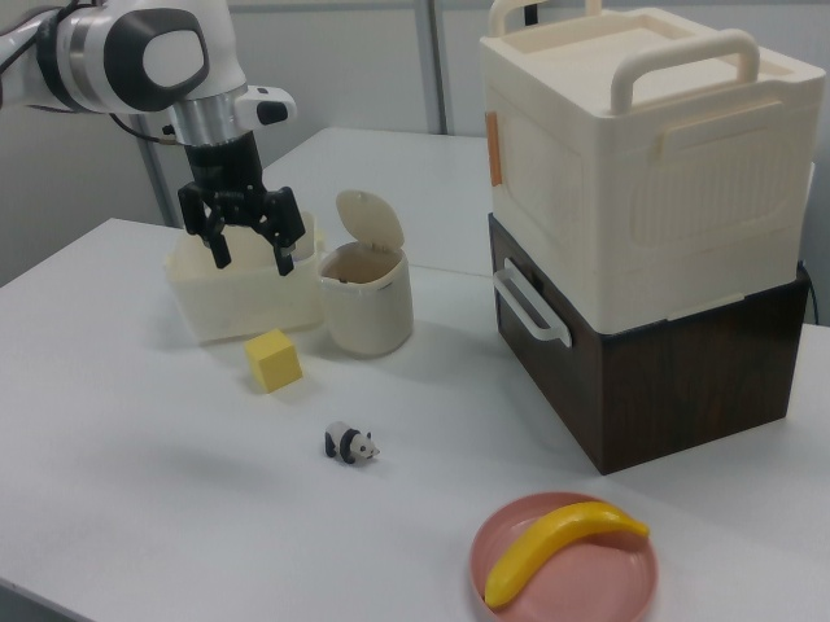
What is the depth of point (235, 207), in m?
0.868
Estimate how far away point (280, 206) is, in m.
0.849
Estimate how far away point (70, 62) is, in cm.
69.9
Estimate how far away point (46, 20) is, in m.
0.724
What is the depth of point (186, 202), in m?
0.906
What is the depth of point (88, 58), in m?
0.686
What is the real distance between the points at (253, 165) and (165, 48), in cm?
17.2
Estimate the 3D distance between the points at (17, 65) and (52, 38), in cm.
4.5
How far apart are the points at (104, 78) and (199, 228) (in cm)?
26.4
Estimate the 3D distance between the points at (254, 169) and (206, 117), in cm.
8.1
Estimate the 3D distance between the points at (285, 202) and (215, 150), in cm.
9.0
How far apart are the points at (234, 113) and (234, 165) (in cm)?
5.5
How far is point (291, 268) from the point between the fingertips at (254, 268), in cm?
5.6
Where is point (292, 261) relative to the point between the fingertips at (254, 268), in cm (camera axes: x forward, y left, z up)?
-2.8, -4.9, 0.7
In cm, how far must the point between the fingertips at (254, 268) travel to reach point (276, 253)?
5.7
